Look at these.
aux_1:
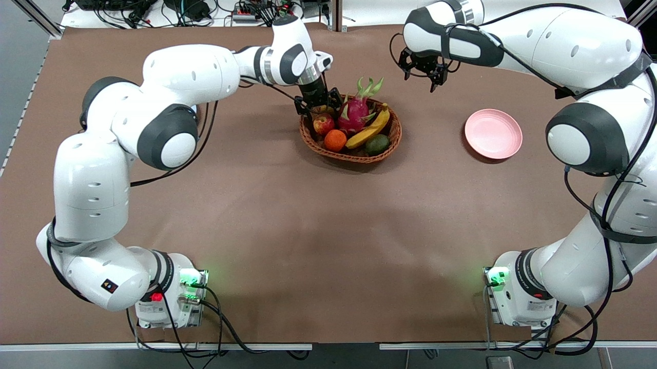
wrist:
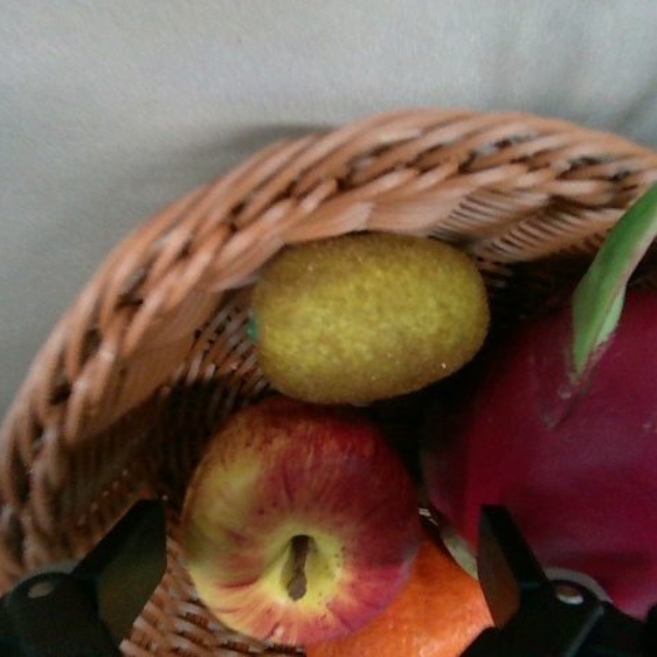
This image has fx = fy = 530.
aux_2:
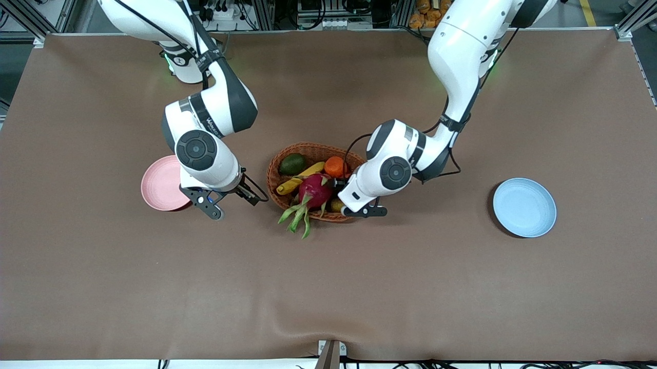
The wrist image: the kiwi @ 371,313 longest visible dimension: 64 mm
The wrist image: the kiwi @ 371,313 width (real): 44 mm
